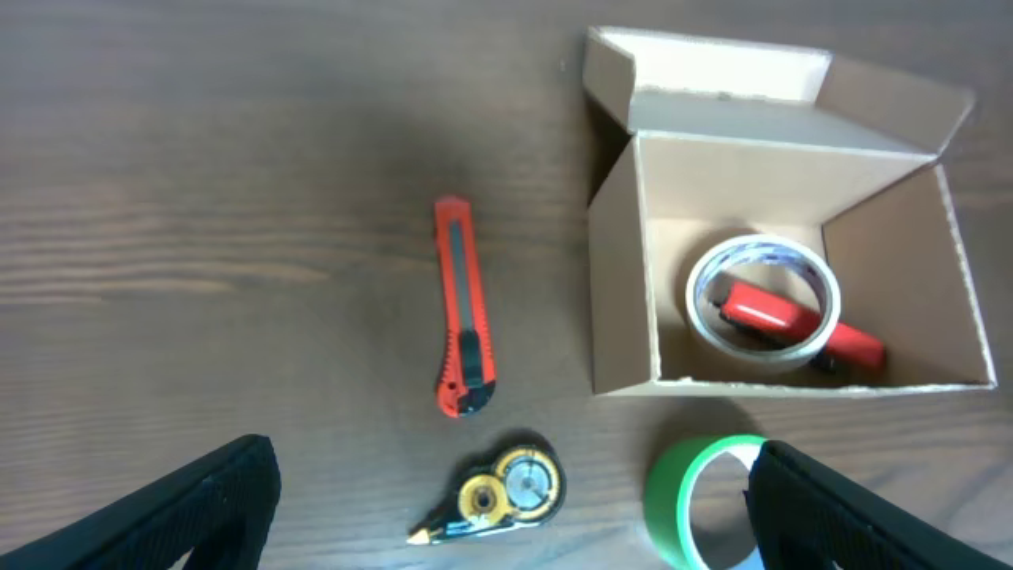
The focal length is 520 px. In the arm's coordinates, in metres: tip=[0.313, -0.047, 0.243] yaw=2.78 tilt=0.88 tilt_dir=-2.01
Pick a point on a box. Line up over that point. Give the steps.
Box: pixel (789, 136)
Going straight down, the gripper lands at: (468, 498)
Gap right in the picture ≈ 0.185 m
Gap up in the picture ≈ 0.206 m
Picture right, in the arm's axes = (cos(yaw), sin(yaw)) = (cos(2.78), sin(2.78)) = (-0.935, 0.354)
Picture up, in the arm's axes = (-sin(yaw), cos(yaw)) = (-0.354, -0.935)
Move = gap right · picture right + gap up · picture up = 0.185 · (-0.935, 0.354) + 0.206 · (-0.354, -0.935) = (-0.246, -0.127) m
Goal = tip + move = (0.313, -0.047) + (-0.246, -0.127) = (0.067, -0.174) m
Length of the move = √((-0.246)² + (-0.127)²) = 0.277 m
Lined up before moving (within 0.02 m)? 0.277 ≥ 0.02, so no
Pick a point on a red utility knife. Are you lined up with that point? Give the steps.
Red utility knife: pixel (466, 387)
Going straight down, the gripper lands at: (468, 498)
Gap right in the picture ≈ -0.005 m
Gap up in the picture ≈ 0.066 m
Picture right, in the arm's axes = (cos(yaw), sin(yaw)) = (cos(2.78), sin(2.78)) = (-0.935, 0.354)
Picture up, in the arm's axes = (-sin(yaw), cos(yaw)) = (-0.354, -0.935)
Move = gap right · picture right + gap up · picture up = -0.005 · (-0.935, 0.354) + 0.066 · (-0.354, -0.935) = (-0.019, -0.063) m
Goal = tip + move = (0.313, -0.047) + (-0.019, -0.063) = (0.294, -0.110) m
Length of the move = √((-0.019)² + (-0.063)²) = 0.066 m
Lined up (within 0.02 m)? 0.066 ≥ 0.02, so no
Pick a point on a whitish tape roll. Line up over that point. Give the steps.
Whitish tape roll: pixel (757, 247)
Going straight down, the gripper lands at: (468, 498)
Gap right in the picture ≈ 0.195 m
Gap up in the picture ≈ 0.165 m
Picture right, in the arm's axes = (cos(yaw), sin(yaw)) = (cos(2.78), sin(2.78)) = (-0.935, 0.354)
Picture up, in the arm's axes = (-sin(yaw), cos(yaw)) = (-0.354, -0.935)
Move = gap right · picture right + gap up · picture up = 0.195 · (-0.935, 0.354) + 0.165 · (-0.354, -0.935) = (-0.241, -0.085) m
Goal = tip + move = (0.313, -0.047) + (-0.241, -0.085) = (0.072, -0.132) m
Length of the move = √((-0.241)² + (-0.085)²) = 0.256 m
Lined up before moving (within 0.02 m)? 0.256 ≥ 0.02, so no
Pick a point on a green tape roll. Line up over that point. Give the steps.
Green tape roll: pixel (676, 469)
Going straight down, the gripper lands at: (468, 498)
Gap right in the picture ≈ 0.125 m
Gap up in the picture ≈ 0.017 m
Picture right, in the arm's axes = (cos(yaw), sin(yaw)) = (cos(2.78), sin(2.78)) = (-0.935, 0.354)
Picture up, in the arm's axes = (-sin(yaw), cos(yaw)) = (-0.354, -0.935)
Move = gap right · picture right + gap up · picture up = 0.125 · (-0.935, 0.354) + 0.017 · (-0.354, -0.935) = (-0.123, 0.028) m
Goal = tip + move = (0.313, -0.047) + (-0.123, 0.028) = (0.190, -0.019) m
Length of the move = √((-0.123)² + 0.028²) = 0.126 m
Lined up before moving (within 0.02 m)? 0.126 ≥ 0.02, so no
